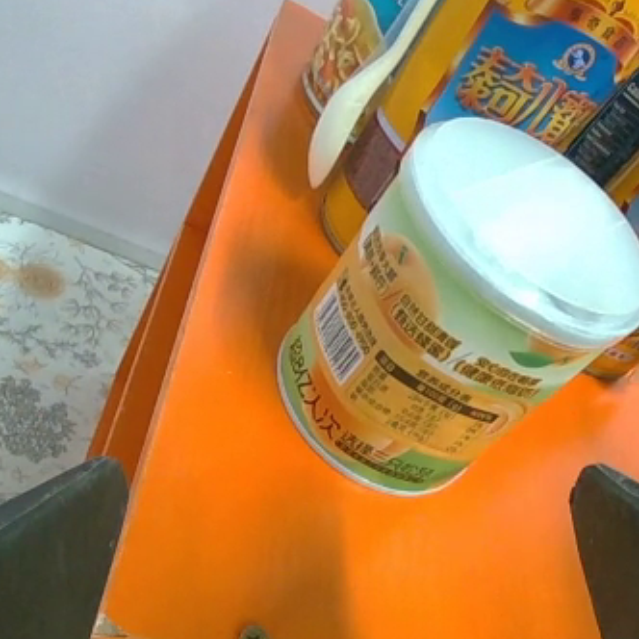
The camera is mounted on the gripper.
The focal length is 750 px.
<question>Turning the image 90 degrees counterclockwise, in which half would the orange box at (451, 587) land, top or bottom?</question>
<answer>top</answer>
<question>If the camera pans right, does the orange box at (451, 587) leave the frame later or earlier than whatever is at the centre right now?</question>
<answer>later</answer>
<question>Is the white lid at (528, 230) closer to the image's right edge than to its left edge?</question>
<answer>yes</answer>
